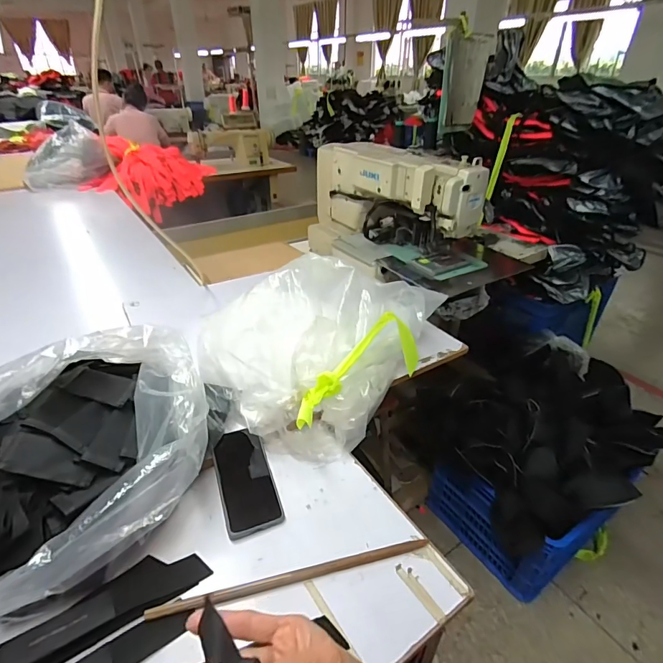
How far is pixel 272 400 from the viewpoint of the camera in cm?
59.2

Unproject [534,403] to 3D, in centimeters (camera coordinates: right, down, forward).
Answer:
(59.3, 21.0, 116.2)

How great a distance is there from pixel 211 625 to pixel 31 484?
359mm

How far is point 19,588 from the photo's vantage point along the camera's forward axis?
1.323 feet

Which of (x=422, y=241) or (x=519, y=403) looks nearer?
(x=422, y=241)

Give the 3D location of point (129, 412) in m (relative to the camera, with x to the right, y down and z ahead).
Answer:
(-0.283, 0.113, 0.558)

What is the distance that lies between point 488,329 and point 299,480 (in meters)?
1.338

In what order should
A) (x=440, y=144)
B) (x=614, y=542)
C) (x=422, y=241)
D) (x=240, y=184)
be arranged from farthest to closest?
(x=240, y=184)
(x=440, y=144)
(x=614, y=542)
(x=422, y=241)

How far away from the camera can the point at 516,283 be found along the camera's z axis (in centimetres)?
163.4

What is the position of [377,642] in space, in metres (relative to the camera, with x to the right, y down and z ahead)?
(0.052, 0.349, 0.446)

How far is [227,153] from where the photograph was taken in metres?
2.563

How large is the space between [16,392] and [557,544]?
118.9cm

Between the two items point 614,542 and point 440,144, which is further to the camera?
point 440,144

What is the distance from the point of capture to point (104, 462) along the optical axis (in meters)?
0.506

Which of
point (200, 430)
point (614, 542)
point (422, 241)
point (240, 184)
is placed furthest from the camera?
point (240, 184)

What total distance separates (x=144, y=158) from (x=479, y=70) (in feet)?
5.595

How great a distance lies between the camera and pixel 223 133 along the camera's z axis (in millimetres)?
2475

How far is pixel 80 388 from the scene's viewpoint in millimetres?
570

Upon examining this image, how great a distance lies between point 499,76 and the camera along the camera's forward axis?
152.4 cm

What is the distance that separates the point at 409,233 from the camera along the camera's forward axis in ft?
3.878

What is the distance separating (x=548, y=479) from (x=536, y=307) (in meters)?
0.815

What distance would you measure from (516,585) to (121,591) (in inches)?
43.90
